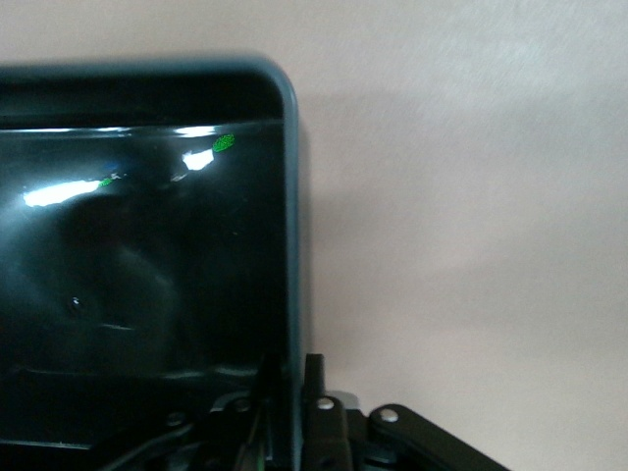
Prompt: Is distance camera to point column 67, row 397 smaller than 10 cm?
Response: No.

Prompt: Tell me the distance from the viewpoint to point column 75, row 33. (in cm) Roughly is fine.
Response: 22 cm.

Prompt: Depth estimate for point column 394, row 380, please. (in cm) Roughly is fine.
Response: 25 cm.

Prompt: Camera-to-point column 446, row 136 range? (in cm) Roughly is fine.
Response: 21 cm.

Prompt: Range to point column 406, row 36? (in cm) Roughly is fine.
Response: 20 cm.

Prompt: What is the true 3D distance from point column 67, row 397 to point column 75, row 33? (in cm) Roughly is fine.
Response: 22 cm.

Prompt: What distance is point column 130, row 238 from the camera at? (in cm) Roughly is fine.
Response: 22 cm.

